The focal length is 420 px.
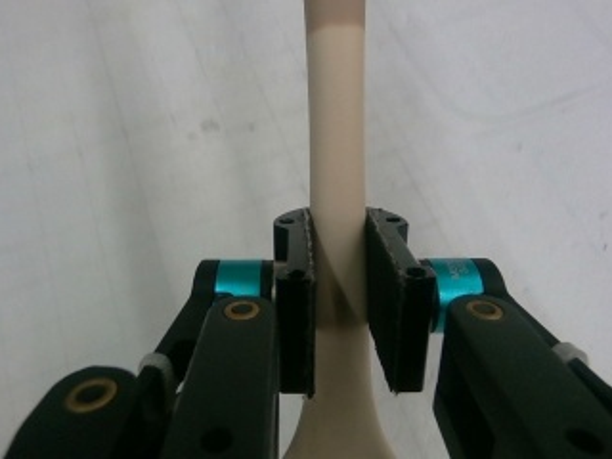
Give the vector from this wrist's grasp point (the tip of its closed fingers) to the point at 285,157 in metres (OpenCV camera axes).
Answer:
(-0.015, -0.041, 0.091)

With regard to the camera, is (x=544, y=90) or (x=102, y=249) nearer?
(x=102, y=249)

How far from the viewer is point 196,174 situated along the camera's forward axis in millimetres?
199

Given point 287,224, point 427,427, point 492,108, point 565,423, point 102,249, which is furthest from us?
point 492,108

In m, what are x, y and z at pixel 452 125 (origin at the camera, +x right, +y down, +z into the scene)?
(0.073, -0.052, 0.211)

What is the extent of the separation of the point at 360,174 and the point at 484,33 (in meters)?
0.186

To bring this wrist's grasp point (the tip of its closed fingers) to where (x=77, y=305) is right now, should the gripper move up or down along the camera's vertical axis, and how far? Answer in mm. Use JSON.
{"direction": "down", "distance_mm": 26}

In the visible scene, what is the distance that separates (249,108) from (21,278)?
0.133 m

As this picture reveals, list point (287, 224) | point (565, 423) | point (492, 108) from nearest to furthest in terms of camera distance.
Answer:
point (565, 423) → point (287, 224) → point (492, 108)

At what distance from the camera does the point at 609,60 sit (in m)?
0.227

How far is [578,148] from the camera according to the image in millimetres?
206

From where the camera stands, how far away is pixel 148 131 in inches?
8.21

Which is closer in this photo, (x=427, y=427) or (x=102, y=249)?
(x=427, y=427)

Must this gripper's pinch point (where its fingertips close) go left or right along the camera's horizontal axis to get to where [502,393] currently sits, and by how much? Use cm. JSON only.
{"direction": "right", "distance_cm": 1.9}

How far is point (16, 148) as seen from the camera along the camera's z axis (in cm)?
20.5

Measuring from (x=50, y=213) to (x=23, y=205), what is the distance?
0.58 inches

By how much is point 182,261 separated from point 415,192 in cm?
11.2

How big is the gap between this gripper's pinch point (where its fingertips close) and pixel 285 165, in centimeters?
9.8

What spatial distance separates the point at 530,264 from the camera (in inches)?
7.27

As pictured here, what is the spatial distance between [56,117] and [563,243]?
255mm

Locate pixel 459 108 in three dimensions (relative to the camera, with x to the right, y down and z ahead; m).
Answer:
(0.079, -0.062, 0.214)

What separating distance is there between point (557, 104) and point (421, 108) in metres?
0.070

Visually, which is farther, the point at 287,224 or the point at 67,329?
the point at 67,329

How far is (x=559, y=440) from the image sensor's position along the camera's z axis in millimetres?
45

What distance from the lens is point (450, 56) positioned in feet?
0.746

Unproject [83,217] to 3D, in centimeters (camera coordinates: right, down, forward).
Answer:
(-10.4, -0.6, 19.1)

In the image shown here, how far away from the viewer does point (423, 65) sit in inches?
8.85
